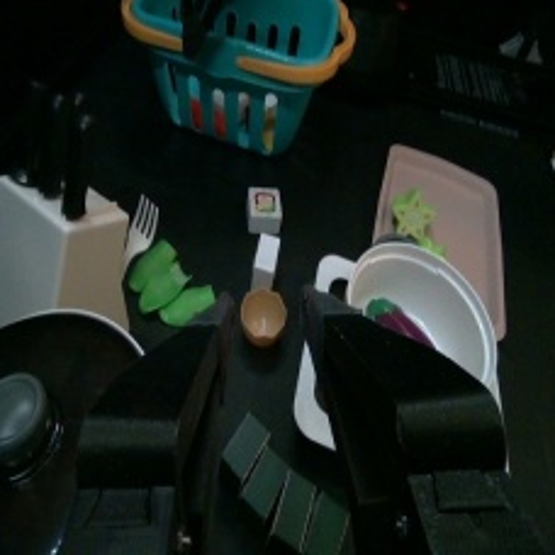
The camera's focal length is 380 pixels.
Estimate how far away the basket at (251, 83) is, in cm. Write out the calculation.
True size ≈ 23.2 cm
Edges: (123, 13), (322, 79)
Size in pixels = √((322 - 123)² + (79 - 13)²) = 210 px
Depth = focal length × true size / size in pixels = 380 × 23.2 / 210 = 42.0 cm
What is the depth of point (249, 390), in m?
0.35
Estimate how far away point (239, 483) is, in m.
0.27
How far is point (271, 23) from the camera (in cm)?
55.3
